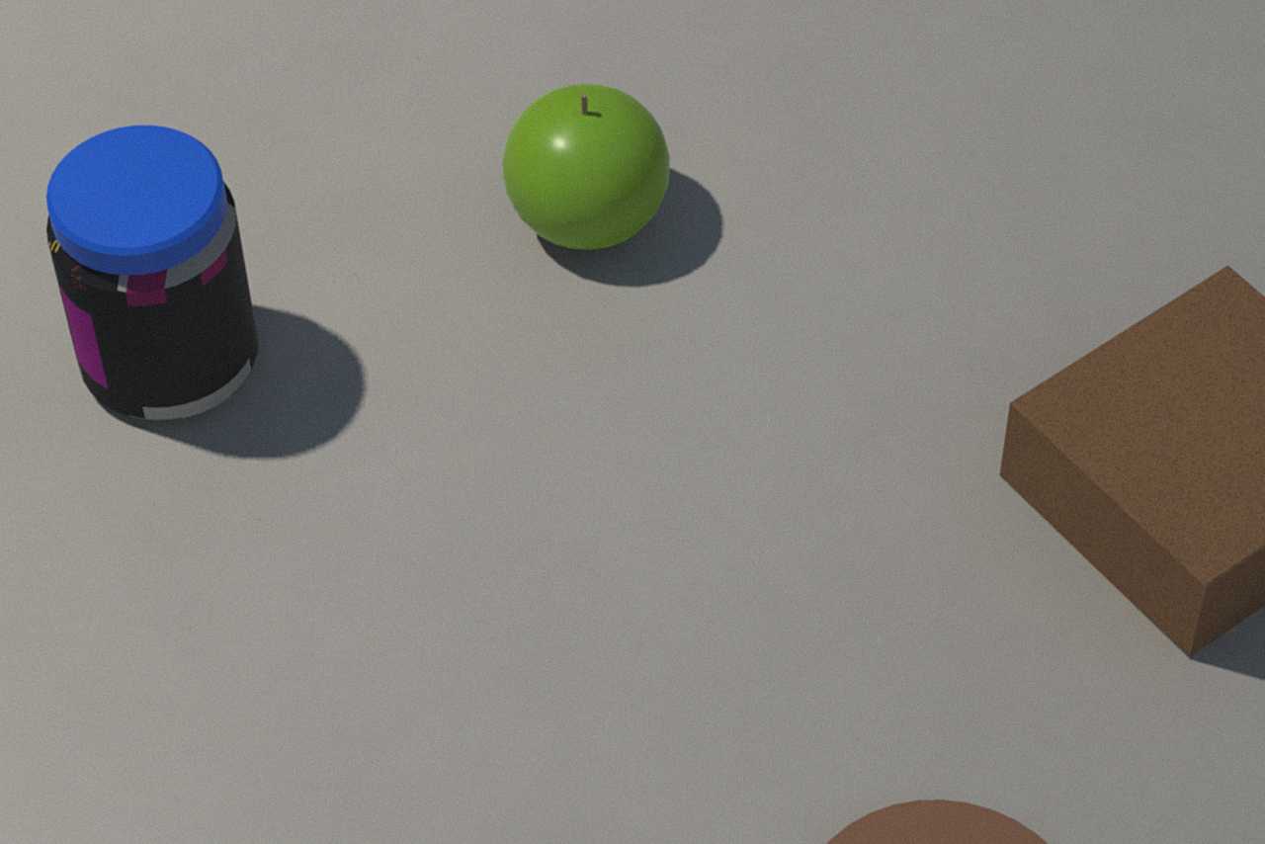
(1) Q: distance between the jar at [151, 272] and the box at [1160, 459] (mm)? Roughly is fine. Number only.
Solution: 379
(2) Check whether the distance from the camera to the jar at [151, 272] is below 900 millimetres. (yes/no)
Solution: no
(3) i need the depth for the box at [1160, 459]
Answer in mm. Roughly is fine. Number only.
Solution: 1113
